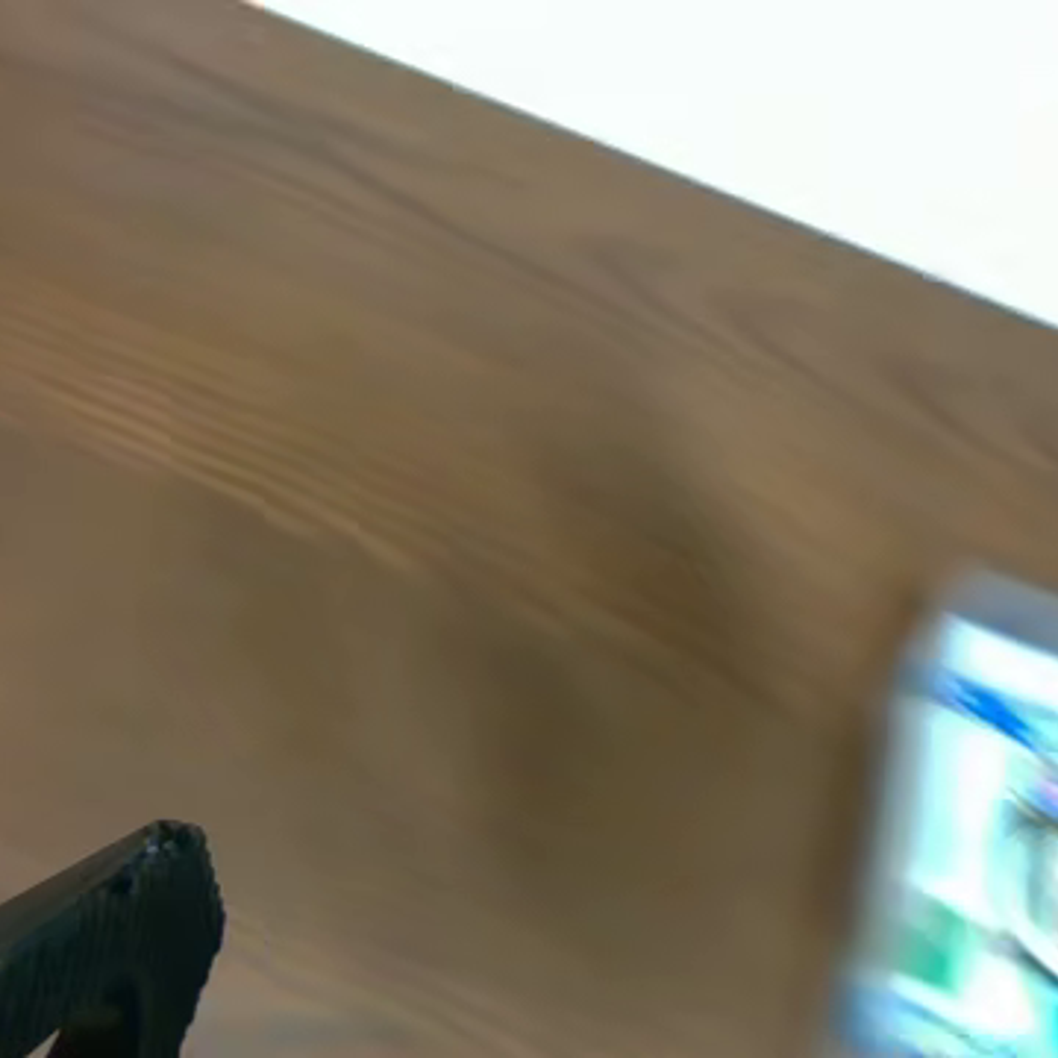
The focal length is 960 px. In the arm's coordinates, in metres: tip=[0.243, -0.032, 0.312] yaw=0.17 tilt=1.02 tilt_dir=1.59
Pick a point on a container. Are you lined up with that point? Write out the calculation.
Container: pixel (1035, 824)
Going straight down, the gripper lands at: (439, 1041)
Offset right in the image: about 0.240 m
Offset up in the image: about 0.085 m
Image right, in the arm's axes = (cos(yaw), sin(yaw)) = (cos(0.17), sin(0.17)) = (0.986, 0.169)
Image up, in the arm's axes = (-sin(yaw), cos(yaw)) = (-0.169, 0.986)
Move = offset right * image right + offset up * image up = 0.240 * (0.986, 0.169) + 0.085 * (-0.169, 0.986) = (0.222, 0.124) m
Goal = tip + move = (0.243, -0.032) + (0.222, 0.124) = (0.465, 0.092) m
Length of the move = sqrt(0.222^2 + 0.124^2) = 0.254 m
Lined up (within 0.02 m)? 0.254 >= 0.02, so no
